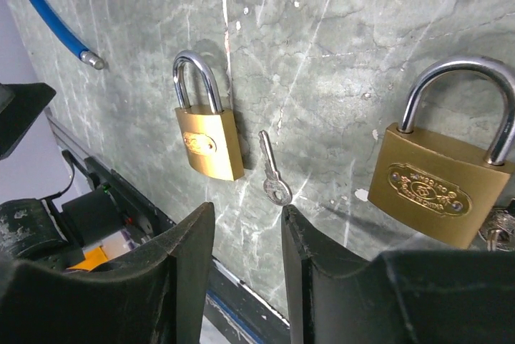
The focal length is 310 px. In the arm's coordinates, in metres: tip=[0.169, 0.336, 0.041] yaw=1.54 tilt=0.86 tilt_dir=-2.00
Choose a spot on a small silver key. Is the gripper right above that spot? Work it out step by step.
Small silver key: at (277, 189)
Where the gripper would land: (289, 185)
Error right in the image: about -0.009 m
Error up in the image: about -0.006 m
Image right, in the arm's axes = (cos(yaw), sin(yaw)) = (cos(1.54), sin(1.54)) = (0.031, 1.000)
Image up, in the arm's axes = (-sin(yaw), cos(yaw)) = (-1.000, 0.031)
Move = error right * image right + error up * image up = -0.009 * (0.031, 1.000) + (-0.006) * (-1.000, 0.031) = (0.006, -0.009) m
Goal = tip + move = (0.169, 0.336) + (0.006, -0.009) = (0.175, 0.327) m
Distance to move = sqrt(0.006^2 + (-0.009)^2) = 0.011 m
Lined up (within 0.02 m)? 0.011 < 0.02, so yes
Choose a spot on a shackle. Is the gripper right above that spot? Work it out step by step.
Shackle: at (483, 66)
Where the gripper would land: (289, 185)
Error right in the image: about 0.068 m
Error up in the image: about 0.076 m
Image right, in the arm's axes = (cos(yaw), sin(yaw)) = (cos(1.54), sin(1.54)) = (0.031, 1.000)
Image up, in the arm's axes = (-sin(yaw), cos(yaw)) = (-1.000, 0.031)
Move = error right * image right + error up * image up = 0.068 * (0.031, 1.000) + 0.076 * (-1.000, 0.031) = (-0.074, 0.070) m
Goal = tip + move = (0.169, 0.336) + (-0.074, 0.070) = (0.095, 0.406) m
Distance to move = sqrt((-0.074)^2 + 0.070^2) = 0.102 m
Lined up (within 0.02 m)? 0.102 >= 0.02, so no
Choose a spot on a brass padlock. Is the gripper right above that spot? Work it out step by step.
Brass padlock: at (439, 180)
Where the gripper would land: (289, 185)
Error right in the image: about 0.068 m
Error up in the image: about 0.042 m
Image right, in the arm's axes = (cos(yaw), sin(yaw)) = (cos(1.54), sin(1.54)) = (0.031, 1.000)
Image up, in the arm's axes = (-sin(yaw), cos(yaw)) = (-1.000, 0.031)
Move = error right * image right + error up * image up = 0.068 * (0.031, 1.000) + 0.042 * (-1.000, 0.031) = (-0.040, 0.069) m
Goal = tip + move = (0.169, 0.336) + (-0.040, 0.069) = (0.129, 0.405) m
Distance to move = sqrt((-0.040)^2 + 0.069^2) = 0.080 m
Lined up (within 0.02 m)? 0.080 >= 0.02, so no
